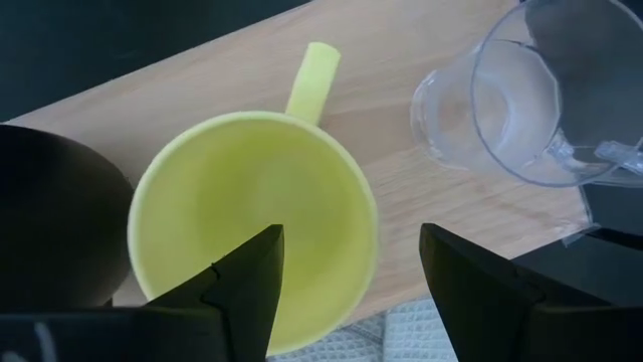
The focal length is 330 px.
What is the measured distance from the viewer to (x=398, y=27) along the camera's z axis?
195 mm

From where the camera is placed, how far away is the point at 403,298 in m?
0.21

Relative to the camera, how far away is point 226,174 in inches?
5.96

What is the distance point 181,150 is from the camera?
0.11 meters

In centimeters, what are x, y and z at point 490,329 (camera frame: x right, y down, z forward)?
(3.6, 3.1, 6.9)

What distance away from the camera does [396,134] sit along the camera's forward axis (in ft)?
0.66

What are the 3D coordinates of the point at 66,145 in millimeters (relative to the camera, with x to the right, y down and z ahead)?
(-111, -17, 139)

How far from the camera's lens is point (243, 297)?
0.07 metres

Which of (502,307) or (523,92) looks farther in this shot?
(523,92)

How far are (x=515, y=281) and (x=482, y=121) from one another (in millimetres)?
157

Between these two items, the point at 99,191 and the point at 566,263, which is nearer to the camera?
the point at 99,191

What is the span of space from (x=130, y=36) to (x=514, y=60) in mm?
258

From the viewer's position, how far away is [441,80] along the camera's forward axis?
0.20m

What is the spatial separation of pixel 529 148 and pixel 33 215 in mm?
245

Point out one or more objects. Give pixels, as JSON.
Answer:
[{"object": "clear plastic cup", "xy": [522, 111]}, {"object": "flat rectangular light-wood shelf", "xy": [422, 217]}, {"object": "bright yellow handled mug", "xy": [251, 226]}]

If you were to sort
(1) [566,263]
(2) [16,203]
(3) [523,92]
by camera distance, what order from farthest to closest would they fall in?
(1) [566,263], (3) [523,92], (2) [16,203]

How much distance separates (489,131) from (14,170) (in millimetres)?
228

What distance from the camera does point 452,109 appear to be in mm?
198
